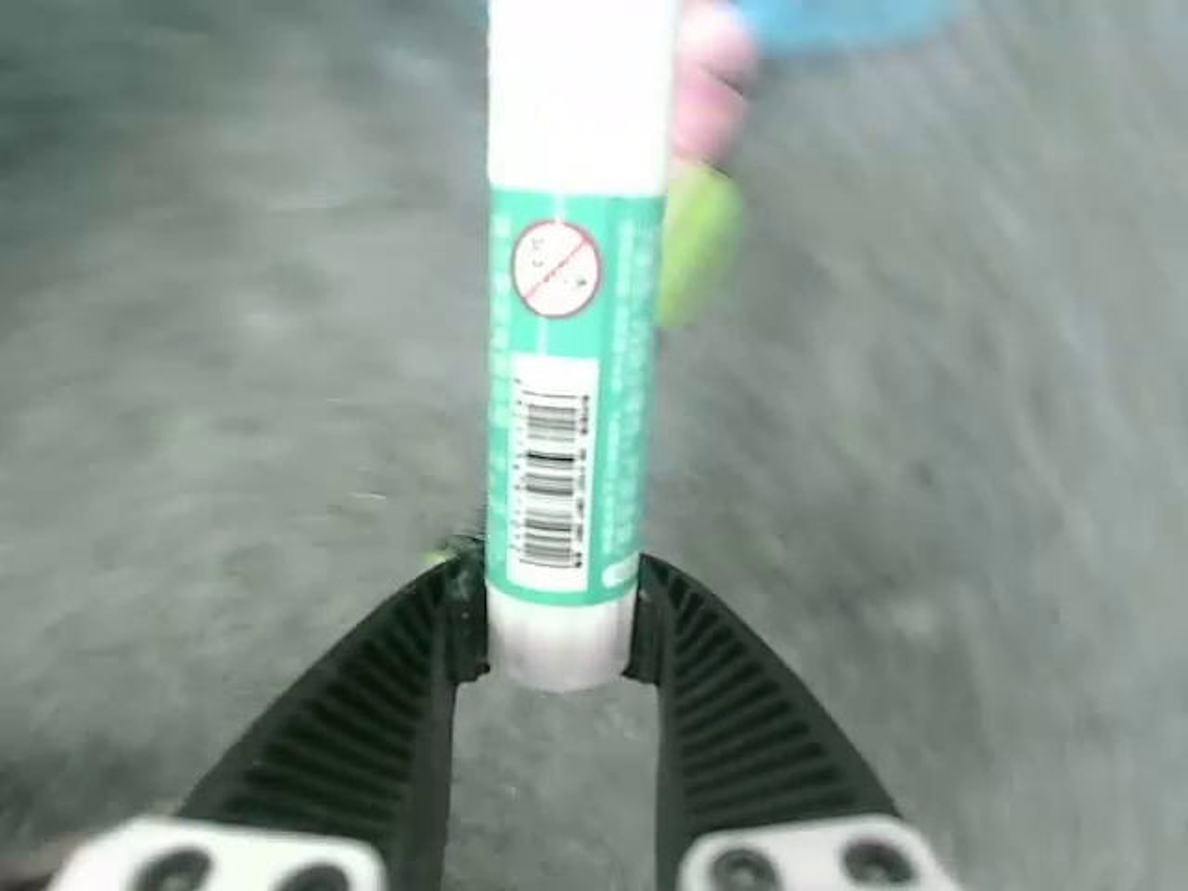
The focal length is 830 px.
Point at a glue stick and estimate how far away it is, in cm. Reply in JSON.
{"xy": [580, 65], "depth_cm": 8.8}
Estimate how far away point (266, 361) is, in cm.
19.6
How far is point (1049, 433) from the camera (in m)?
0.23
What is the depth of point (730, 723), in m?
0.09
